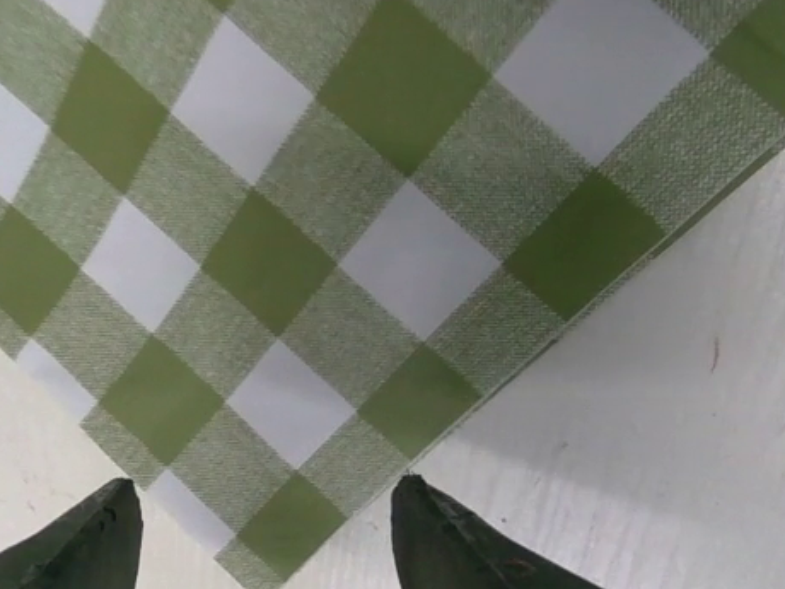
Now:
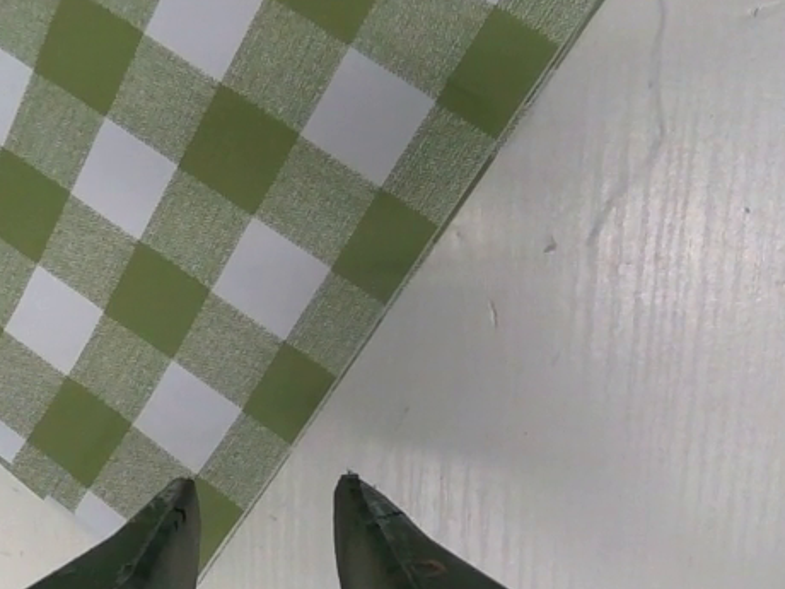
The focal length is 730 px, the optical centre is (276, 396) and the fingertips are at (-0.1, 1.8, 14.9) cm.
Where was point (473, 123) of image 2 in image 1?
[761, 95]
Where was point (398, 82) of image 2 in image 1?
[662, 17]
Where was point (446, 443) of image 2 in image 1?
[609, 492]
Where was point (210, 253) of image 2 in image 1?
[344, 218]
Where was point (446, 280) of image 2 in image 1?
[659, 305]
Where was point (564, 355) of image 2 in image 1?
out of view
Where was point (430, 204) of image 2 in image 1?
[664, 201]
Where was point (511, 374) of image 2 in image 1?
[718, 433]
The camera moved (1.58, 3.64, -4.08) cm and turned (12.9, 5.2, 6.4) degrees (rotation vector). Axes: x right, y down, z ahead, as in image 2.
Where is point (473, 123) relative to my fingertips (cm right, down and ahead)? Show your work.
Same point in image 1: (761, 95)
Lens distortion: small
With the camera's turn undone = (761, 95) rotated by (-12.9, -5.2, -6.4) degrees = (619, 242)
Shift in x = 619 - 473 = 146 px
Pixels from centre = 619 - 276 = 343 px
Depth = (focal length × move right - pixels from centre × move ahead) / shift = (730 × 1.58 - 343 × (-4.08)) / 146 = (1153.4 - (-1399.44)) / 146 = 2552.84 / 146 = 17.5 cm
Right of the camera = (x - centre x) × depth / focal length = (473 - 276) × 17.5 / 730 = 4.7 cm
Down from the camera = (y - centre y) × depth / focal length = (123 - 396) × 17.5 / 730 = -6.5 cm
Offset = (right, down, depth) - fingertips = (4.7, -6.5, 17.5) - (-0.1, 1.8, 14.9) = (4.8, -8.3, 2.6) cm
Between the fingers? no
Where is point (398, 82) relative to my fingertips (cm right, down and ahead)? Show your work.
Same point in image 1: (662, 17)
Lens distortion: small
With the camera's turn undone = (662, 17) rotated by (-12.9, -5.2, -6.4) degrees = (522, 185)
Shift in x = 522 - 398 = 124 px
Pixels from centre = 522 - 276 = 246 px
Depth = (focal length × move right - pixels from centre × move ahead) / shift = (730 × 1.58 - 246 × (-4.08)) / 124 = (1153.4 - (-1003.68)) / 124 = 2157.08 / 124 = 17.4 cm
Right of the camera = (x - centre x) × depth / focal length = (398 - 276) × 17.4 / 730 = 2.9 cm
Down from the camera = (y - centre y) × depth / focal length = (82 - 396) × 17.4 / 730 = -7.5 cm
Offset = (right, down, depth) - fingertips = (2.9, -7.5, 17.4) - (-0.1, 1.8, 14.9) = (3.0, -9.3, 2.5) cm
Between the fingers? no
